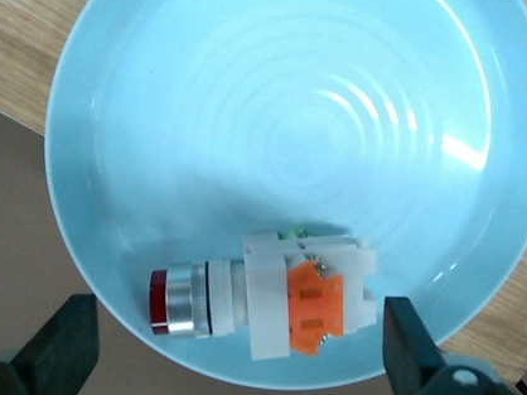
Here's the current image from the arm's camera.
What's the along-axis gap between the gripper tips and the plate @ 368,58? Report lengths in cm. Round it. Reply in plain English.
Ignoring sideways offset, the plate @ 368,58 is ahead of the fingertips along the approach axis by 3 centimeters.
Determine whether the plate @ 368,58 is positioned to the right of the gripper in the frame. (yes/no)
Yes
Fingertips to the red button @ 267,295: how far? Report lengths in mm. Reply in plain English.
Measured at the fingertips, my distance to the red button @ 267,295 is 13 millimeters.
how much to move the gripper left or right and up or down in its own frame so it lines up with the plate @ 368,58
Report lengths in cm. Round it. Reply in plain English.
To line the gripper up with the plate @ 368,58 in its own frame, it should move 5 centimeters right and 9 centimeters up.
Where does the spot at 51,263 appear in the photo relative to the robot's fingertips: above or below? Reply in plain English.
In the photo, the spot at 51,263 is above the robot's fingertips.
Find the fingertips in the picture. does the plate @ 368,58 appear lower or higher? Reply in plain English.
The plate @ 368,58 is higher in the picture.
